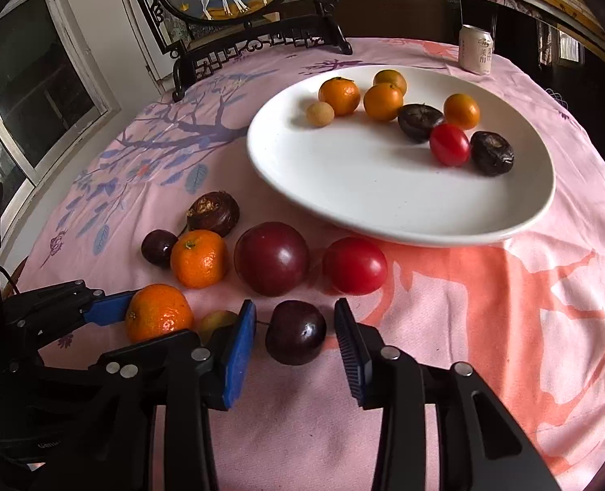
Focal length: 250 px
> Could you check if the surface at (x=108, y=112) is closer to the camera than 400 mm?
No
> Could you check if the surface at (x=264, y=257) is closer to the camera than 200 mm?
Yes
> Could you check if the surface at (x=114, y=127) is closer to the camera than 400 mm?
No
